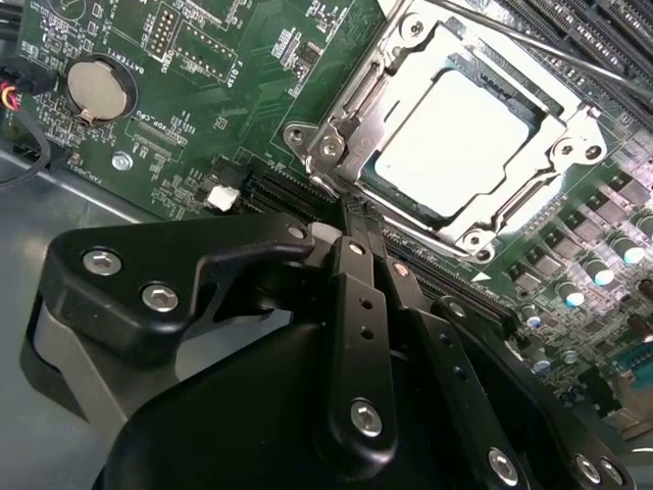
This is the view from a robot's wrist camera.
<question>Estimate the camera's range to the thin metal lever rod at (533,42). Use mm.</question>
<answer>around 128 mm</answer>
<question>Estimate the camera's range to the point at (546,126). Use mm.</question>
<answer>around 136 mm</answer>
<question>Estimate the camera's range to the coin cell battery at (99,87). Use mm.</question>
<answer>around 137 mm</answer>
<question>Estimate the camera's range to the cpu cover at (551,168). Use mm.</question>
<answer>around 148 mm</answer>
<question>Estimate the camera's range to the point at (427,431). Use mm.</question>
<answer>around 74 mm</answer>
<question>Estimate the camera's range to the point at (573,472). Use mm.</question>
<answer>around 75 mm</answer>
